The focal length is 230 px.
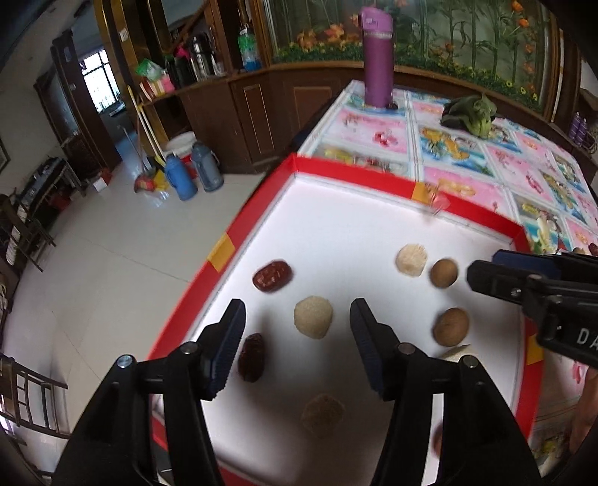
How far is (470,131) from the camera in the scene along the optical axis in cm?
30.1

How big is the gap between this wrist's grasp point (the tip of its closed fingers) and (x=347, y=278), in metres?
0.05

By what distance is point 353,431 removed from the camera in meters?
0.10

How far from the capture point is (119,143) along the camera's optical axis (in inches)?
104.16

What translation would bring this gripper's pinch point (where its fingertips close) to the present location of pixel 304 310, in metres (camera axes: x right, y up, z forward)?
(0.005, -0.003, 0.003)

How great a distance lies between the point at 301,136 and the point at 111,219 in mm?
2099

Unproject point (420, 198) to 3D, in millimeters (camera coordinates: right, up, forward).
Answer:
(115, 45, 188)

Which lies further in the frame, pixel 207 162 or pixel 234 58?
pixel 207 162

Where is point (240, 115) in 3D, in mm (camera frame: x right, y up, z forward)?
(-331, 785, 1188)

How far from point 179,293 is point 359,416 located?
1138 millimetres

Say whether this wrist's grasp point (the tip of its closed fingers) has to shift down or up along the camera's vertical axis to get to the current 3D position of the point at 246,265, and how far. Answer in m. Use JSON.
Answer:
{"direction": "up", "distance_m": 0.020}

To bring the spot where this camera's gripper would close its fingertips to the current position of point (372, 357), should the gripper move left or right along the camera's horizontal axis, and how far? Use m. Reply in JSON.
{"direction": "right", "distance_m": 0.029}

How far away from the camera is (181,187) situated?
141.1cm

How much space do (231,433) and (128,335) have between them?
47.88 inches

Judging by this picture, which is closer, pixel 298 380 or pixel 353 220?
pixel 298 380

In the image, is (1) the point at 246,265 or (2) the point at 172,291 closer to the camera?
(1) the point at 246,265

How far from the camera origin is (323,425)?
9.4 cm

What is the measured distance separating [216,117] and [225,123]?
0.250 feet

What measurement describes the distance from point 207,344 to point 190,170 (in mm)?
1676

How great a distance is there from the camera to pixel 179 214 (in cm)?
142.2

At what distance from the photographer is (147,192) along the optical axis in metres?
1.70

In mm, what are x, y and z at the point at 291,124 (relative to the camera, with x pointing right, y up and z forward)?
(-31, 765, 1302)

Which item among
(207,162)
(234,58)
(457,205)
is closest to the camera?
(457,205)

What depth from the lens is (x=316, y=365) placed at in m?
0.13

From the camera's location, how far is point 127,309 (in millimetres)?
1002

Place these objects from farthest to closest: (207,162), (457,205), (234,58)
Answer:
(207,162) → (234,58) → (457,205)

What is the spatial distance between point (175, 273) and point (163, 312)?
8.97 inches
